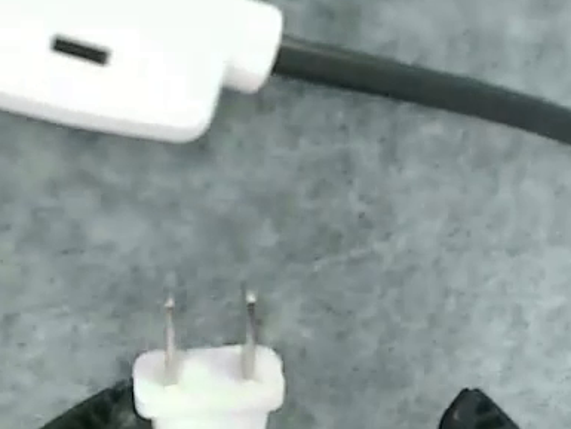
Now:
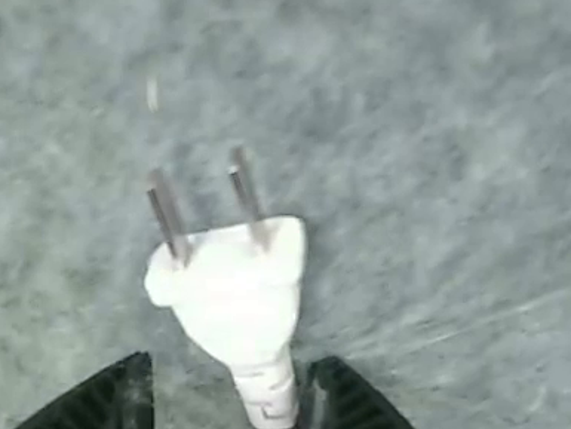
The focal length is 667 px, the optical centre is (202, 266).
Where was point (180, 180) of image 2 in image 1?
[7, 346]
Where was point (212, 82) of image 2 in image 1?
[39, 258]
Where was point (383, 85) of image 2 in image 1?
[190, 263]
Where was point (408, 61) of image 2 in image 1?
[210, 245]
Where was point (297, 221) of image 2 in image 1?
moved
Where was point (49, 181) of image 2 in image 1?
out of view
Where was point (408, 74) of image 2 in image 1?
[211, 255]
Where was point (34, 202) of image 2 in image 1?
out of view
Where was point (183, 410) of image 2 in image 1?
out of view
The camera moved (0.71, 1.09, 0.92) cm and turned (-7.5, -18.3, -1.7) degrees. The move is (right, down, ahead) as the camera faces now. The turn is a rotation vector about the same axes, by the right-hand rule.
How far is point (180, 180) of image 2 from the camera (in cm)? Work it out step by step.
Same point in image 1: (7, 346)
Lens distortion: small
Corrected for the turn = (7, 346) rotated by (7.5, 18.3, 1.7) degrees = (225, 254)
Disparity in y = 254 − 180 = 74 px
Pixels from centre = 254 − 266 = -12 px
Depth = (focal length × move down − pixels from centre × move ahead) ÷ disparity = (667 × 1.09 − (-12) × 0.92) ÷ 74 = (727.03 − (-11.04)) ÷ 74 = 738.07 ÷ 74 = 10.0 cm
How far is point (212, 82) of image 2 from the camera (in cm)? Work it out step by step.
Same point in image 1: (39, 258)
Lens distortion: small
Corrected for the turn = (39, 258) rotated by (7.5, 18.3, 1.7) degrees = (257, 169)
Disparity in y = 169 − 82 = 87 px
Pixels from centre = 169 − 266 = -97 px
Depth = (focal length × move down − pixels from centre × move ahead) ÷ disparity = (667 × 1.09 − (-97) × 0.92) ÷ 87 = (727.03 − (-89.24)) ÷ 87 = 816.27 ÷ 87 = 9.4 cm
